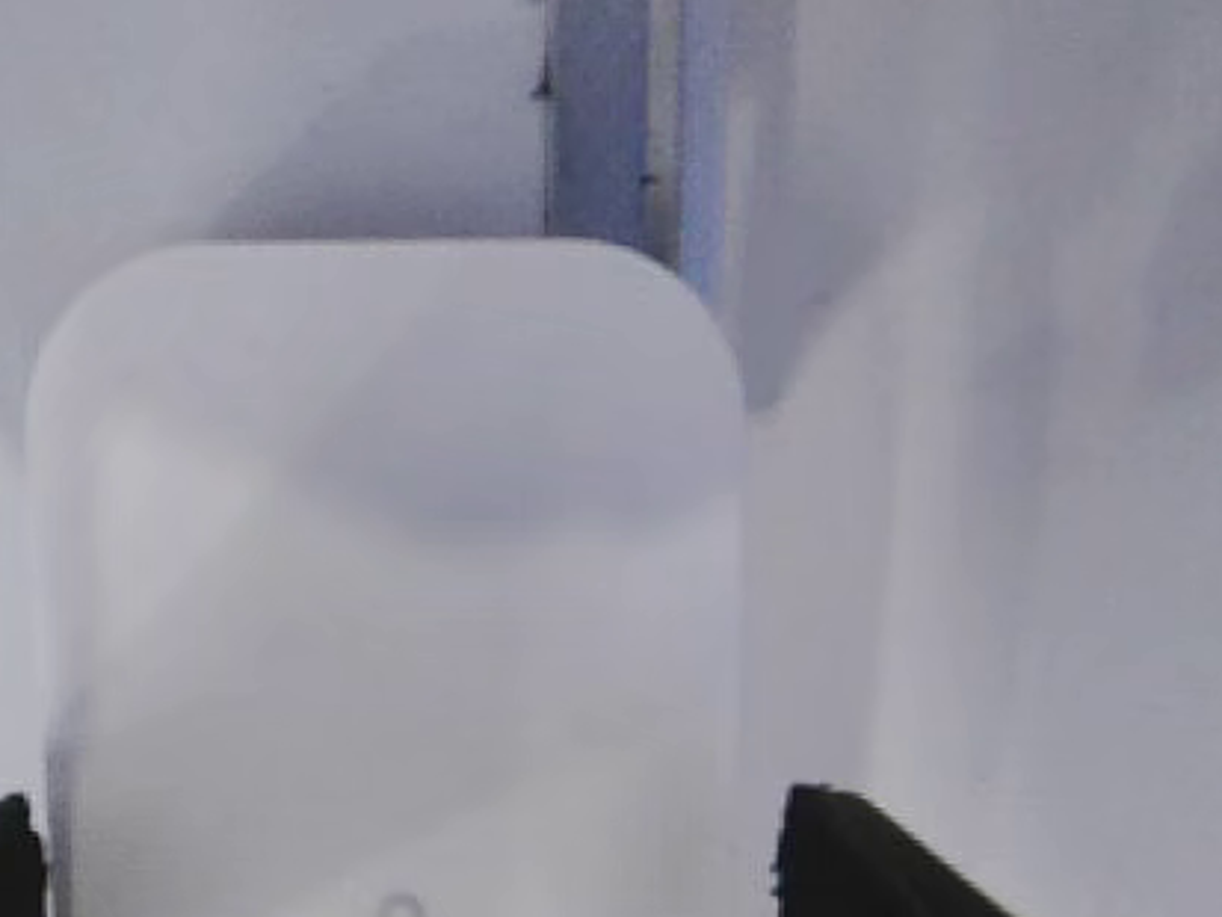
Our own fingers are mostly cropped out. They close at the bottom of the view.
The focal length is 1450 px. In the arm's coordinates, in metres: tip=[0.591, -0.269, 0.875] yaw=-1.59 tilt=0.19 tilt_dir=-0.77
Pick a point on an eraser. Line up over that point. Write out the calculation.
Eraser: pixel (389, 610)
Spot straight below the gripper: (390, 820)
Offset right in the image ≈ 0.000 m
Offset up in the image ≈ 0.020 m
Image right, in the arm's axes = (cos(yaw), sin(yaw)) = (cos(-1.59), sin(-1.59)) = (-0.019, -1.000)
Image up, in the arm's axes = (-sin(yaw), cos(yaw)) = (1.000, -0.019)
Move = offset right × image right + offset up × image up = 0.000 × (-0.019, -1.000) + 0.020 × (1.000, -0.019) = (0.020, 0.000) m
New position = tip + move = (0.591, -0.269) + (0.020, 0.000) = (0.611, -0.269) m
Length of the move = √(0.020² + 0.000²) = 0.02000 m
Lined up before moving (within 0.02 m)? 0.02000 ≥ 0.02, so no
